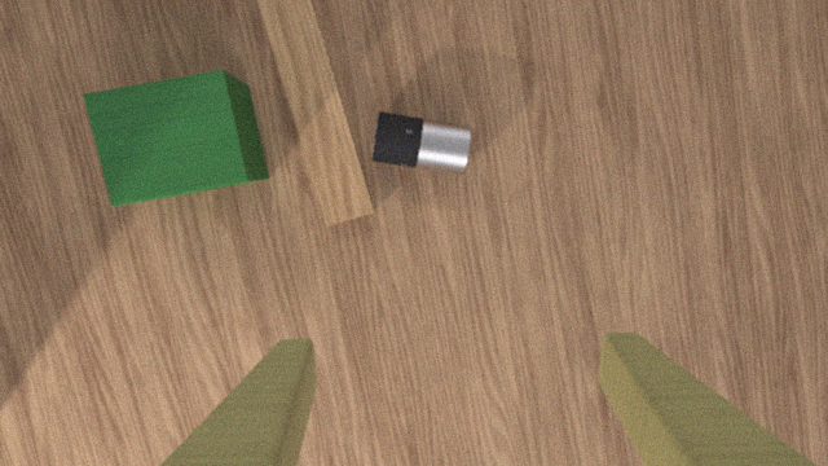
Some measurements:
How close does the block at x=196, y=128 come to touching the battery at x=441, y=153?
Roughly 7.2 centimetres
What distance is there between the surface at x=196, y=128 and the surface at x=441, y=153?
Roughly 14.7 centimetres
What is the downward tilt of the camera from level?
Roughly 82°
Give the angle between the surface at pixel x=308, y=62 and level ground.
Roughly 0°
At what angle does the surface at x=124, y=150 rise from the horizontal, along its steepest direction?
Roughly 0°
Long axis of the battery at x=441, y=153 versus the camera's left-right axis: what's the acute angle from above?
Roughly 9°
